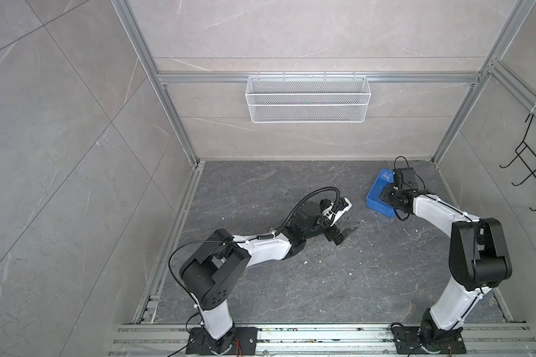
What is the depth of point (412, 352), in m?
0.681
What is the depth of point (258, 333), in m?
0.771
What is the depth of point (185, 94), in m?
1.003
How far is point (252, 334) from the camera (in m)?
0.762
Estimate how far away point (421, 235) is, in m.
0.980
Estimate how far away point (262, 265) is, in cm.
90.0
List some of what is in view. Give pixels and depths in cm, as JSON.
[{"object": "white wire mesh basket", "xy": [341, 103], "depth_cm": 90.0}]
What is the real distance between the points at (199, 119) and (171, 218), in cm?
44.0
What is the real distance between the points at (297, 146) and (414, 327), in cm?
83.8
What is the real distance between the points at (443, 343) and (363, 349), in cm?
21.7
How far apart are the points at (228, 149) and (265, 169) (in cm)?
20.4
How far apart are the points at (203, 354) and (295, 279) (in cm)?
33.9
